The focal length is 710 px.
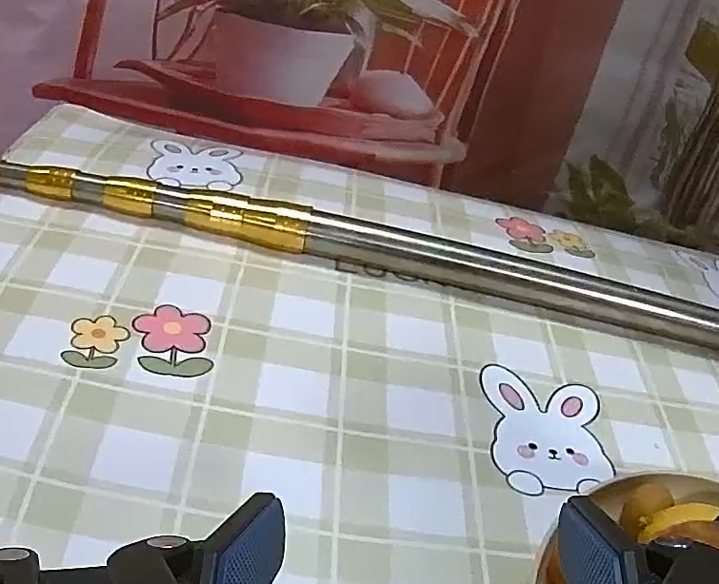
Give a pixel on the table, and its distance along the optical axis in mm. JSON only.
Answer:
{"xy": [289, 384], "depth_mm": 351}

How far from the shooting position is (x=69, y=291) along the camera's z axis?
14.58 inches

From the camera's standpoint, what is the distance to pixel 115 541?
0.844 feet

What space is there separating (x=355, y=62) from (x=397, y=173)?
134 millimetres

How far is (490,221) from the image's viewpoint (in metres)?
0.549

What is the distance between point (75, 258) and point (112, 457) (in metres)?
0.151

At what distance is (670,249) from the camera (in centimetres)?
59.9

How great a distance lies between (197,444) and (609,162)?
620 millimetres

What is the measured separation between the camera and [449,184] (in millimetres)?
780

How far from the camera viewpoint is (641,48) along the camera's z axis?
0.685 metres

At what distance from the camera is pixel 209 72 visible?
685mm

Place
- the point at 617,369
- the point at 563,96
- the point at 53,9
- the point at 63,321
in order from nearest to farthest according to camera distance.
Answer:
the point at 63,321 → the point at 617,369 → the point at 53,9 → the point at 563,96

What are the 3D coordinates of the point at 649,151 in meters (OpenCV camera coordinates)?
(0.328, -0.165, 0.757)

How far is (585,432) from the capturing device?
36.9cm

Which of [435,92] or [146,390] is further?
[435,92]

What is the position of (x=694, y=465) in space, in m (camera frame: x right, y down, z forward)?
(0.190, 0.097, 0.364)

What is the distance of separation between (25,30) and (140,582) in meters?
0.696

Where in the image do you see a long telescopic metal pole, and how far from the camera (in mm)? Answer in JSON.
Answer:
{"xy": [526, 279], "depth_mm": 445}

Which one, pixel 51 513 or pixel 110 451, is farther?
pixel 110 451
